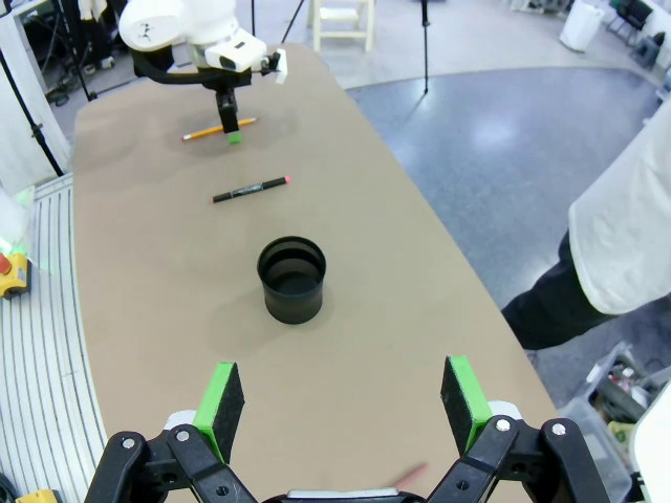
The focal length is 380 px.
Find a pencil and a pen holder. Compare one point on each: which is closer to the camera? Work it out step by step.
Pencil: pixel (185, 138), depth ≈ 67.6 cm
Pen holder: pixel (291, 262), depth ≈ 50.9 cm
Depths: 50.9 < 67.6
Closer: pen holder
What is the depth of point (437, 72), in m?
2.502
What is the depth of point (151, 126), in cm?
69.7
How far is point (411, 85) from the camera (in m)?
2.377
